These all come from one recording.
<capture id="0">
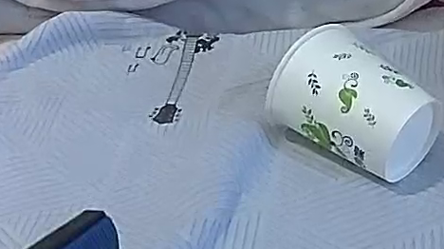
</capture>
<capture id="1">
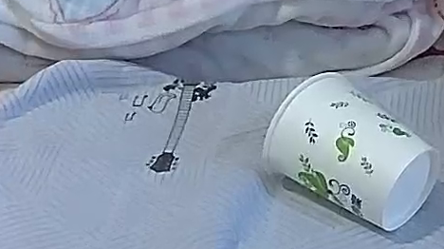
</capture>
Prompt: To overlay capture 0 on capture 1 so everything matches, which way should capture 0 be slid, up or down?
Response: Down.

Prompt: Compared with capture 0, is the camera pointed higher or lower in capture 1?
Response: Higher.

